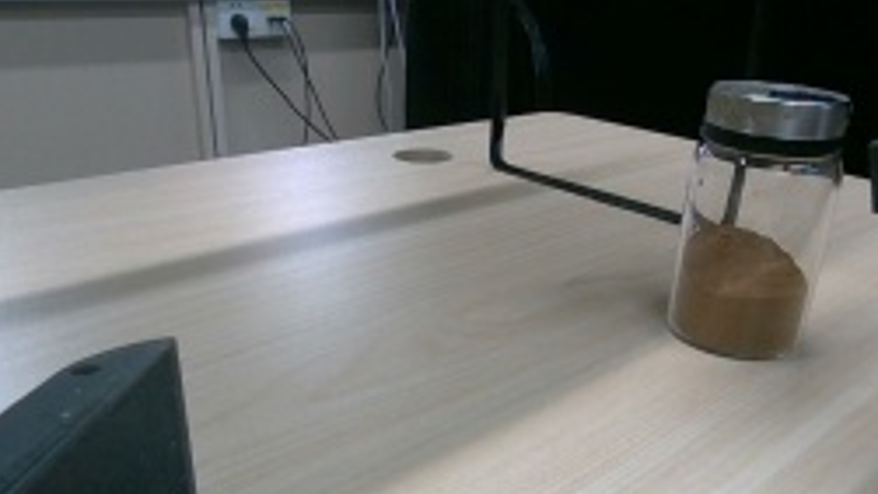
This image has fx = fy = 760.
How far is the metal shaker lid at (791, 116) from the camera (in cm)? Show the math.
Real size ≈ 5.2 cm
Opposite edges: (709, 110), (848, 121)
Size in pixels = √((848 - 709)² + (121 - 110)²) = 139 px
Distance from the camera = focal length × real size / size in pixels = 760 × 5.2 / 139 = 28.4 cm
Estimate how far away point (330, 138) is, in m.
1.930
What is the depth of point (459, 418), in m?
0.272
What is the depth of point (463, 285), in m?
0.384
